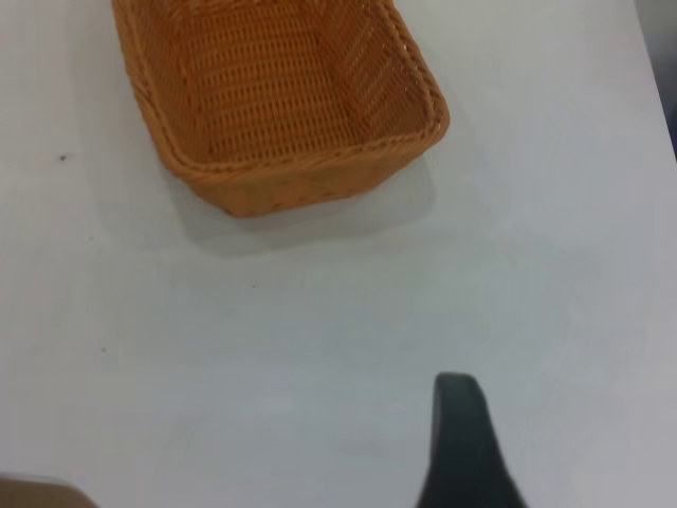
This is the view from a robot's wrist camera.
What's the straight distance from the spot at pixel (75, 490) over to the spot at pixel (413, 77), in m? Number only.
0.354
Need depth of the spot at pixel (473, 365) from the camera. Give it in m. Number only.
0.452
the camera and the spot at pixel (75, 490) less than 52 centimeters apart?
yes
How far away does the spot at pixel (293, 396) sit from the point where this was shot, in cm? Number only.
43.2
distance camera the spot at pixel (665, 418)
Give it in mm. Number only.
444
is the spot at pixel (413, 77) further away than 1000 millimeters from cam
no
